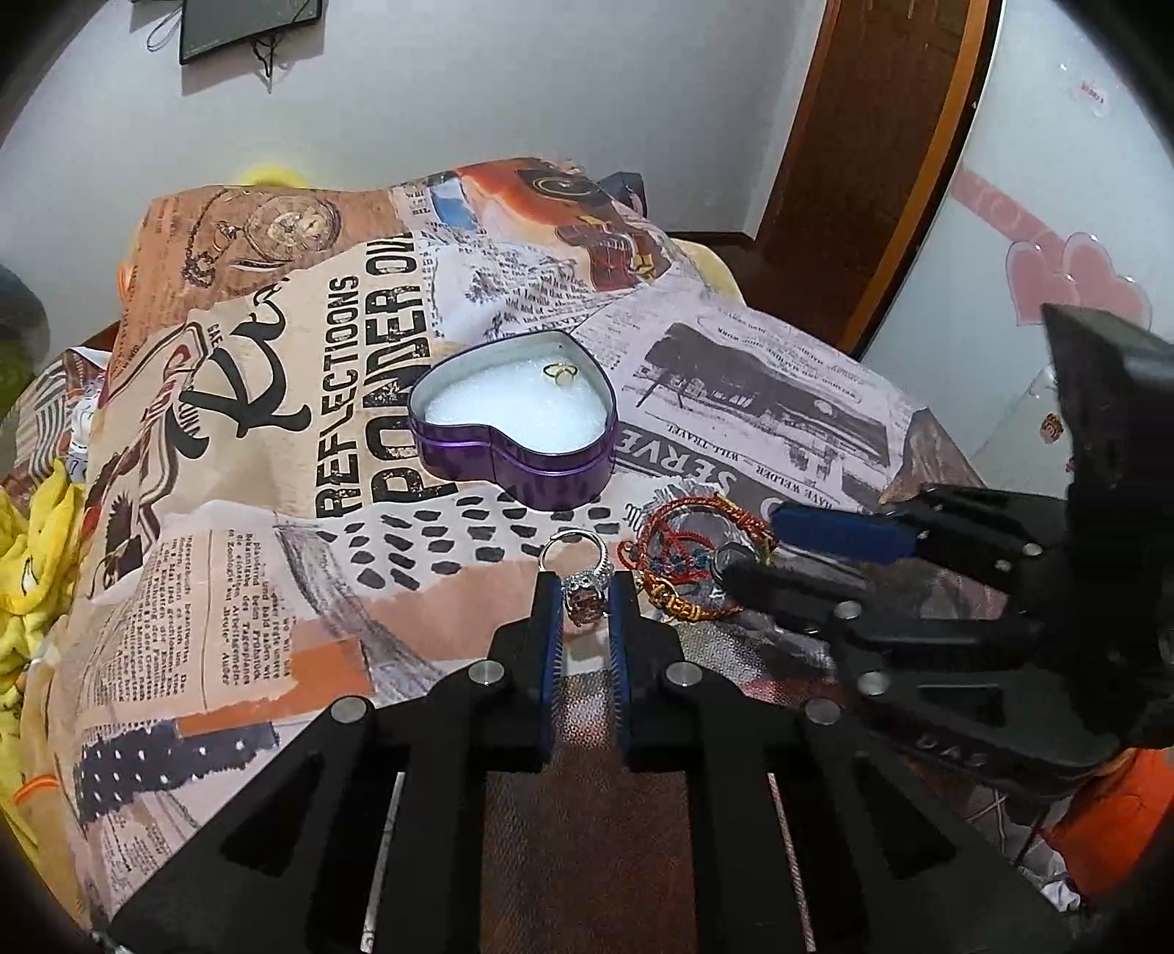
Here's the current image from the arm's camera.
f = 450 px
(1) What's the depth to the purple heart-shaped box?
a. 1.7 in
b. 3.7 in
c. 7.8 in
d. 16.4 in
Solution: c
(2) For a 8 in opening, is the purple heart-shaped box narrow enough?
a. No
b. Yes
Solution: b
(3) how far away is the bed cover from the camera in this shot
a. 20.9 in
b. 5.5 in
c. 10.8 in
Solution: b
